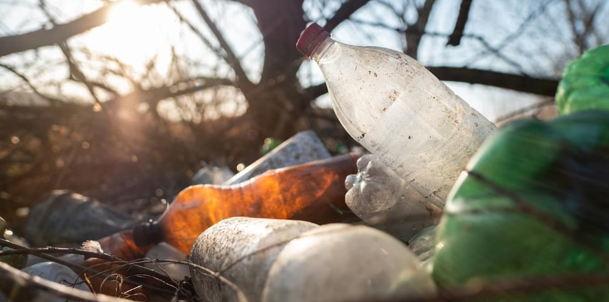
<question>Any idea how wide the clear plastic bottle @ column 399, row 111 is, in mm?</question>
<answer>approximately 94 millimetres</answer>
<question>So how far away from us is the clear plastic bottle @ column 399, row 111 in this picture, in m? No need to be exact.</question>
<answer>approximately 0.43 metres</answer>
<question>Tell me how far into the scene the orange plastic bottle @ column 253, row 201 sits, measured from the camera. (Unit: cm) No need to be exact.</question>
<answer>approximately 50 centimetres</answer>
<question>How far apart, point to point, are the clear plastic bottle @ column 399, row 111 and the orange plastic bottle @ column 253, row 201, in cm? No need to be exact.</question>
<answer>approximately 19 centimetres</answer>
